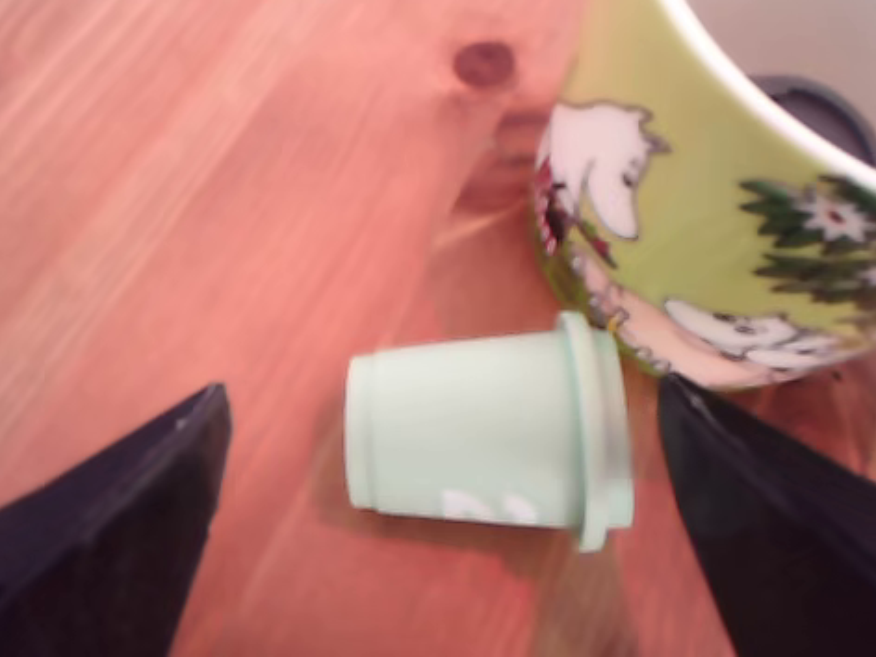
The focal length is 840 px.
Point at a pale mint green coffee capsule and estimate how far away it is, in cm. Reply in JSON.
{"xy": [487, 431], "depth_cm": 12.5}
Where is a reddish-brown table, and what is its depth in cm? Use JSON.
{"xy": [140, 99], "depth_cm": 17.5}
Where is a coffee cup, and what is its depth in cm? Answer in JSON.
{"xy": [735, 231], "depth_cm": 10.9}
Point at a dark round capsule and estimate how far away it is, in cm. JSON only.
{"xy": [824, 114], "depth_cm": 13.2}
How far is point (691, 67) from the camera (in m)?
0.10
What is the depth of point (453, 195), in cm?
17.4
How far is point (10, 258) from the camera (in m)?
0.15
